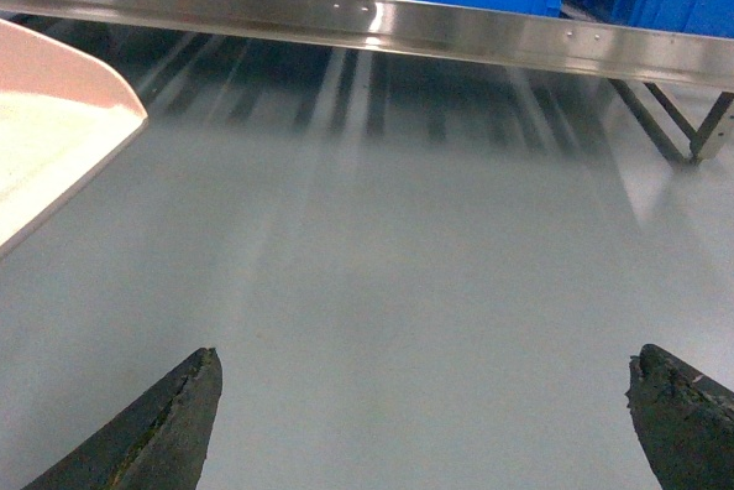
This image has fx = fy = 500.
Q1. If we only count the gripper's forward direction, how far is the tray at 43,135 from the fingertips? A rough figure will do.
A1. Around 8in to go.

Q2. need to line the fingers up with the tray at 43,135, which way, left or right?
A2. Left, I think.

